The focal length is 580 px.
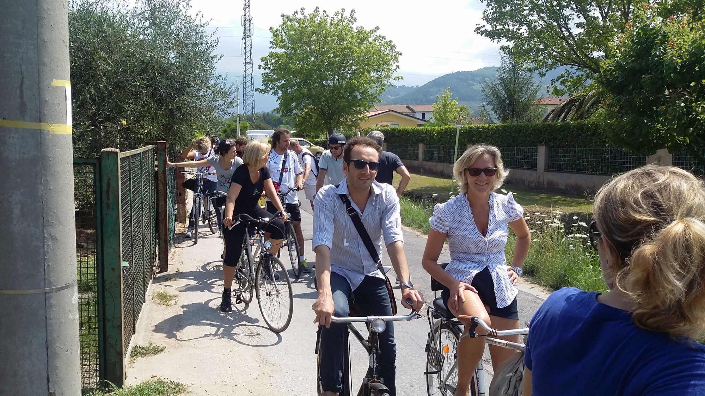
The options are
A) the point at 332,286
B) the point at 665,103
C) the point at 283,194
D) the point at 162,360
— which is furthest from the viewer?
the point at 665,103

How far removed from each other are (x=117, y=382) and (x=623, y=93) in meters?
10.7

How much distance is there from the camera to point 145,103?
489 inches

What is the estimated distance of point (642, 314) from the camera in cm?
143

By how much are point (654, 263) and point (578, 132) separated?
19.5 meters

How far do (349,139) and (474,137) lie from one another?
2311 centimetres

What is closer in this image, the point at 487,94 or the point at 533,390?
the point at 533,390

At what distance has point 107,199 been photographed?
13.3ft

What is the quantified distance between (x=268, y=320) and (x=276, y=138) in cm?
340

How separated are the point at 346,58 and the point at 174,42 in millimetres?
29054

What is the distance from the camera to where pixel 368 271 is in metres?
3.68

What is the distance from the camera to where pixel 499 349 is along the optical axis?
366 centimetres

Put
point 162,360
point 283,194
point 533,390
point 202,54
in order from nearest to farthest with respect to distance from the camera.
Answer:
point 533,390
point 162,360
point 283,194
point 202,54

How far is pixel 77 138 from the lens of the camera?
10375 mm

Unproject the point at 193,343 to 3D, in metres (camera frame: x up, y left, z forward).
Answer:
(-1.36, 1.48, 5.43)

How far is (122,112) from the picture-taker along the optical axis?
11.7 metres

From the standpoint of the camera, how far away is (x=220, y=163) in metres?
8.99

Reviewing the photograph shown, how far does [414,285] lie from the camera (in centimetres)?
773

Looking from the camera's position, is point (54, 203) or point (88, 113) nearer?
point (54, 203)

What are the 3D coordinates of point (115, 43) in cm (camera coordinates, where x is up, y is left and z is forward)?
(311, 475, 1166)

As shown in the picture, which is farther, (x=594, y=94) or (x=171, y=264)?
(x=594, y=94)

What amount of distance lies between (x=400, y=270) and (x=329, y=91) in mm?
39177

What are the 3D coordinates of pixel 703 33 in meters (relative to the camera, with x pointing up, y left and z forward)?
(2.89, -6.16, 10.19)
